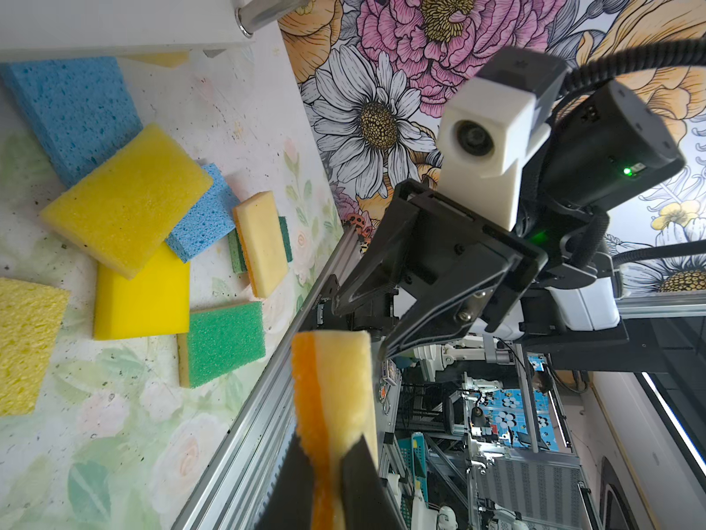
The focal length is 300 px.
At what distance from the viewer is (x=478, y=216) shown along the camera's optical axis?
0.632 ft

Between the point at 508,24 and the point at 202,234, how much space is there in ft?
2.077

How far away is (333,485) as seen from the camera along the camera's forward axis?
0.068 m

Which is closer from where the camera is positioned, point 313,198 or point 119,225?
point 119,225

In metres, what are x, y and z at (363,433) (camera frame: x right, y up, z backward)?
(0.002, -0.039, -0.075)

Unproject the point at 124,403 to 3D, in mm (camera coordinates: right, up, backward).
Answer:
(-197, -111, -243)

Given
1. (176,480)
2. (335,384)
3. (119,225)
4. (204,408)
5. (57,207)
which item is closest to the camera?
(335,384)

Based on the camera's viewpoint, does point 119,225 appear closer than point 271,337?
Yes

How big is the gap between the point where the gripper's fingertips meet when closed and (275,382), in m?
0.369

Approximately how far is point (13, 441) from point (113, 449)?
0.068m

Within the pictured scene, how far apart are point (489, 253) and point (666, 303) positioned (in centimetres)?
81.0

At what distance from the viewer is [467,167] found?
15.7 centimetres

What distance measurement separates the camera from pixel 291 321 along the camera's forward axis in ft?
1.609

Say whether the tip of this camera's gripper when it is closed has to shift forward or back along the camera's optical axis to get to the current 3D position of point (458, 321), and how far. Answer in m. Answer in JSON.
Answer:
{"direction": "forward", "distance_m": 0.095}

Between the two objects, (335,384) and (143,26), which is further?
(143,26)

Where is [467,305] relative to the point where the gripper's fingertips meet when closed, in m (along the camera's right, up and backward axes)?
(0.076, 0.025, -0.091)

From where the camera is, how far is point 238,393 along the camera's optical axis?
1.201 ft

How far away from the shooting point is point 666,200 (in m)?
0.642

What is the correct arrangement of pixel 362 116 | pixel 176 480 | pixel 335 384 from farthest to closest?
pixel 362 116, pixel 176 480, pixel 335 384

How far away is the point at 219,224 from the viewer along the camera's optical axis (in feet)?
1.045

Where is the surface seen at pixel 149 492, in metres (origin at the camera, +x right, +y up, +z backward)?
(-0.182, -0.189, -0.256)

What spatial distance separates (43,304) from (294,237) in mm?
365

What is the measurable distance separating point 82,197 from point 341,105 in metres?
0.597

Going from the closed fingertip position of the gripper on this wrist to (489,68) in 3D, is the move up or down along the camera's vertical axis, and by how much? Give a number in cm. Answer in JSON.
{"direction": "up", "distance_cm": 12.8}

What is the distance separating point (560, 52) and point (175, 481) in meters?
0.825

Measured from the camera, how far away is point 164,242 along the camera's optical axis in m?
0.264

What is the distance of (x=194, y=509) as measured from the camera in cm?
29.2
